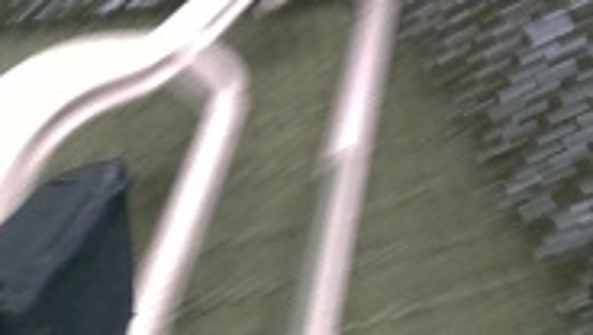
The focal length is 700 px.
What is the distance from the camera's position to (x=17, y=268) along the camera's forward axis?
0.072m

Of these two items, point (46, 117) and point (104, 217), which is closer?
point (104, 217)

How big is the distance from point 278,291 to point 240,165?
0.060 metres

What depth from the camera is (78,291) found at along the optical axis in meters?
0.080

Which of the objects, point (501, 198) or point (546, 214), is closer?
point (546, 214)

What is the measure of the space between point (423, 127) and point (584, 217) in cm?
9.1

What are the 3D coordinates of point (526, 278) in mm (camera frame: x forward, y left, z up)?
(283, -93, -45)

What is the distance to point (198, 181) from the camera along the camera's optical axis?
283mm

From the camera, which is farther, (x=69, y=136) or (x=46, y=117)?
(x=69, y=136)

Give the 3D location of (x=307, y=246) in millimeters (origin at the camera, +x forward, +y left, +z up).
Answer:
(277, -4, -31)

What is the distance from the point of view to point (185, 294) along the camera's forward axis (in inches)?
10.19

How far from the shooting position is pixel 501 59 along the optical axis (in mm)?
285

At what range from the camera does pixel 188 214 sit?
0.274 metres

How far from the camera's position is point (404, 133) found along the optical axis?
32.0 cm

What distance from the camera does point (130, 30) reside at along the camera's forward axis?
0.336 m

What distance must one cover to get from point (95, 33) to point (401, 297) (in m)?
0.188

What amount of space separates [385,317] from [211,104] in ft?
0.387

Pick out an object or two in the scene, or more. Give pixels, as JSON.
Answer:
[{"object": "hanger", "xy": [188, 201]}]
